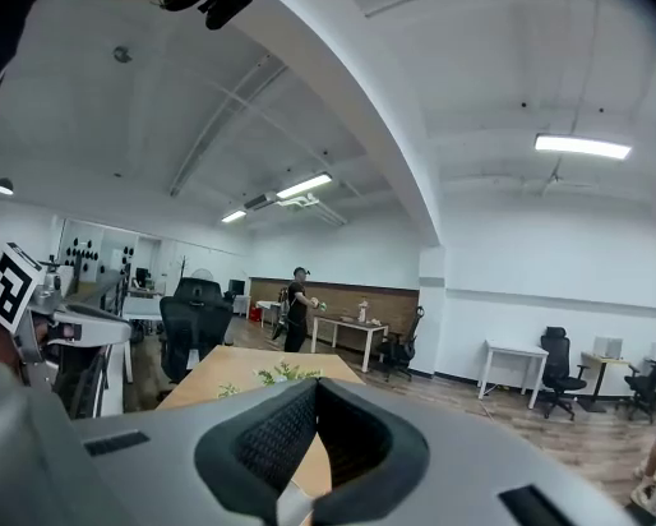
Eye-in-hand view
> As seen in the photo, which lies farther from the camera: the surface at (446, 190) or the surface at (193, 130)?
The surface at (446, 190).
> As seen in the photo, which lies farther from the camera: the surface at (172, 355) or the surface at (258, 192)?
The surface at (258, 192).
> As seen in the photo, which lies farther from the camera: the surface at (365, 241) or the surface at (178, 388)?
The surface at (365, 241).
